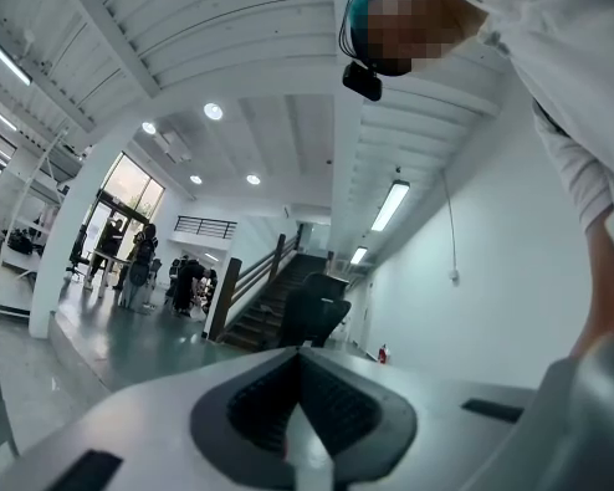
What's the z-distance of pixel <373, 343> from the camera (meters)? A rough figure will do. ~3.4 m.
Say the depth of pixel <369, 159>. I need it in meters. A rough figure will do. ~2.0 m.
From the camera, how far is pixel <469, 295> (meters)? A rough figure will do. ~1.2 m.
